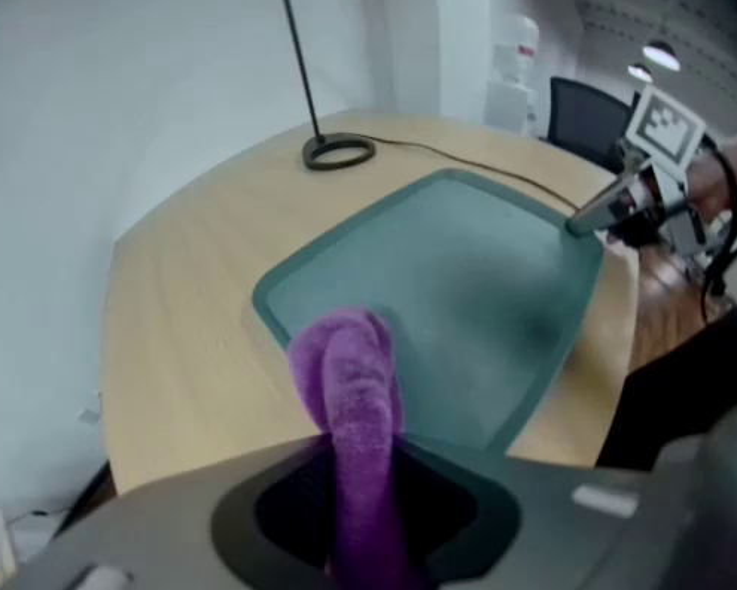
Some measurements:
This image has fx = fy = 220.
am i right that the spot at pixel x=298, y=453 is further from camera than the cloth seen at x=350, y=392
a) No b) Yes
a
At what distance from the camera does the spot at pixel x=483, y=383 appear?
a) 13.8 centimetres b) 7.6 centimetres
a
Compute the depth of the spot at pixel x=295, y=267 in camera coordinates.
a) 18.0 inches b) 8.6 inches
b
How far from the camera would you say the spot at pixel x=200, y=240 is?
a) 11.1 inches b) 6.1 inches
a
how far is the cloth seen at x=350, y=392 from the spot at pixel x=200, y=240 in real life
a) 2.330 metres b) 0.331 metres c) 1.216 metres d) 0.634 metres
b
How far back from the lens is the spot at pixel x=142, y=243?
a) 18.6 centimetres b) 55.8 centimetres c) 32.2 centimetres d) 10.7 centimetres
c
